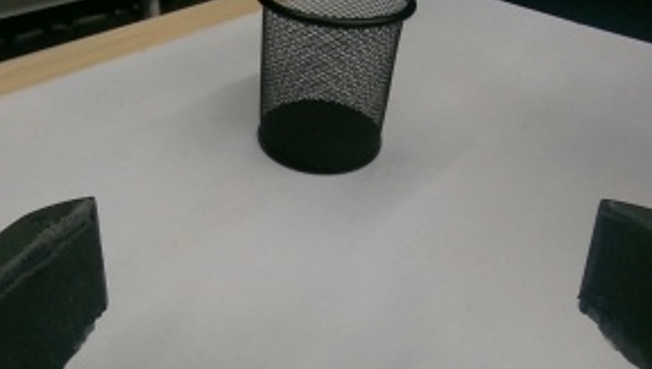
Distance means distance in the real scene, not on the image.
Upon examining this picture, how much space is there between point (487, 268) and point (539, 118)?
17.8cm

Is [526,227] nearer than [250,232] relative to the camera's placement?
No

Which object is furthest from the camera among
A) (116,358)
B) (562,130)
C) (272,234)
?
(562,130)

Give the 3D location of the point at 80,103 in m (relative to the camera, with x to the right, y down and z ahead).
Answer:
(-0.175, -0.058, 0.338)

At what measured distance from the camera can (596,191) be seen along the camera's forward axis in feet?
1.054

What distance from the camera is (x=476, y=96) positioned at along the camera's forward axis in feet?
1.329

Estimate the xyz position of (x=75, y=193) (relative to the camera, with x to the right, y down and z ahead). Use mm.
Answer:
(-141, 5, 267)

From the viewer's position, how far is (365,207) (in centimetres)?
28.5

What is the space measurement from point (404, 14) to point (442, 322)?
0.515ft

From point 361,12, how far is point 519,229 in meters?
0.163

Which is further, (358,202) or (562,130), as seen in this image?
(562,130)

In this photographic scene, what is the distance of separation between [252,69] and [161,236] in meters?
0.200

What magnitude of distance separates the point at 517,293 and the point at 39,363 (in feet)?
0.745

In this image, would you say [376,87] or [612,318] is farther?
[376,87]

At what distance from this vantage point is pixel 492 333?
0.226m

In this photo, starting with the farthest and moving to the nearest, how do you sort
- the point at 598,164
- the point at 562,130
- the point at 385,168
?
the point at 562,130
the point at 598,164
the point at 385,168

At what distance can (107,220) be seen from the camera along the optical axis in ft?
0.832

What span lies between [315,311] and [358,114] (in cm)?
11.8

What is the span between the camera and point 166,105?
34.7 centimetres

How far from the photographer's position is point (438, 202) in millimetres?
295

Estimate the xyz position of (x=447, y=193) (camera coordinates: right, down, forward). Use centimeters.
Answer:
(7.3, 0.6, 30.3)

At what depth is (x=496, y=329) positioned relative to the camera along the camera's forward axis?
0.751 feet

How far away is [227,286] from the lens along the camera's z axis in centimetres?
23.0
